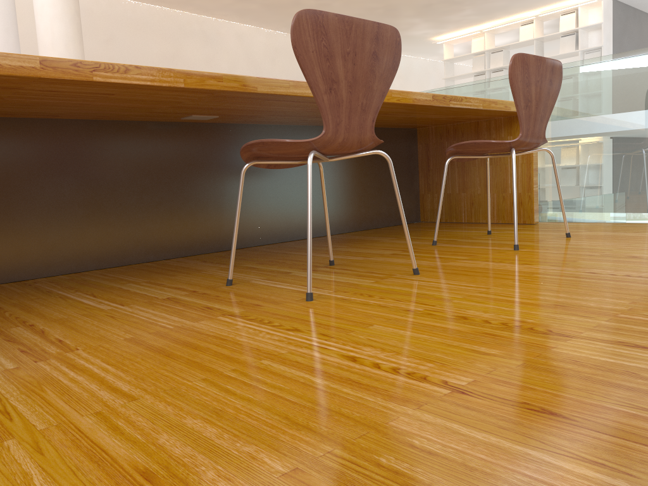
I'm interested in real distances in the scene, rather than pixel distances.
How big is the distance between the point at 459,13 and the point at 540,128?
749 cm

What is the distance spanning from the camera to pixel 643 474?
520 millimetres

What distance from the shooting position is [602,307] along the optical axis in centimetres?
113

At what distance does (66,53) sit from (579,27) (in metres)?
7.19

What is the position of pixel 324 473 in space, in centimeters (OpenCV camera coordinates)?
(0, 23, 56)

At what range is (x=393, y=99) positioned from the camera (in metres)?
2.10

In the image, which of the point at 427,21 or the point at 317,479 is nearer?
the point at 317,479

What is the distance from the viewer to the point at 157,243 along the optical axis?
7.45 ft

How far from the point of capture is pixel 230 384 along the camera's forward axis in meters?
0.82

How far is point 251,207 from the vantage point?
2.57 meters

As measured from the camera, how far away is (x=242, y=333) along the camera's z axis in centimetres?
109

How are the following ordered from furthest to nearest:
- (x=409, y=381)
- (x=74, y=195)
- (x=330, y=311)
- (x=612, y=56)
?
(x=612, y=56) > (x=74, y=195) > (x=330, y=311) > (x=409, y=381)

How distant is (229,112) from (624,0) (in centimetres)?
883

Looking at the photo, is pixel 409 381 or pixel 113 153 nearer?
pixel 409 381

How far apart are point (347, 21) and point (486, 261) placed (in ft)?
2.84

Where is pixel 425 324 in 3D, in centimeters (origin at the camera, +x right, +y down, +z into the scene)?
(20, 16, 108)

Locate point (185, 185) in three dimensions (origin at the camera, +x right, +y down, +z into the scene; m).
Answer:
(-0.58, -0.24, 2.34)

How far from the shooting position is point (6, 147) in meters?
1.89

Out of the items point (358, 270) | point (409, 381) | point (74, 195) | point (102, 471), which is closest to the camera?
point (102, 471)

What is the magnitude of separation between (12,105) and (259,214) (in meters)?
1.16

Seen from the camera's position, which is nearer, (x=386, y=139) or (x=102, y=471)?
(x=102, y=471)

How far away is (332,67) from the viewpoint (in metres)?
1.38

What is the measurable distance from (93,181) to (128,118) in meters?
0.27
